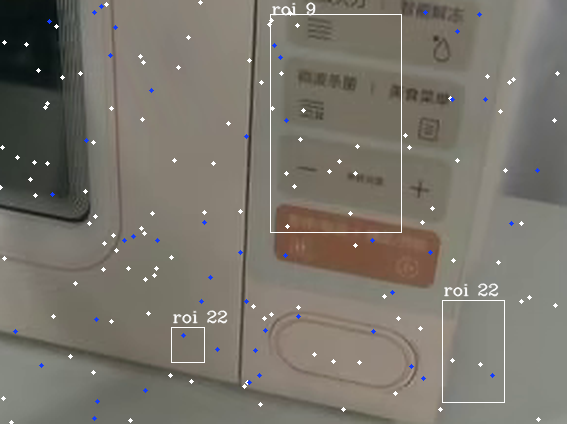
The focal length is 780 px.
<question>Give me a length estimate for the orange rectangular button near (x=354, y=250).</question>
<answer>About 0.058 m</answer>
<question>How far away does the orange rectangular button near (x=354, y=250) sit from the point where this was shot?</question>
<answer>About 0.276 m</answer>
